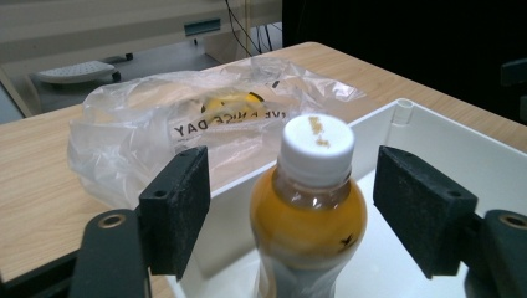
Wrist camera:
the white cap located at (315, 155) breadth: 27 mm
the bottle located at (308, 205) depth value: 114 mm
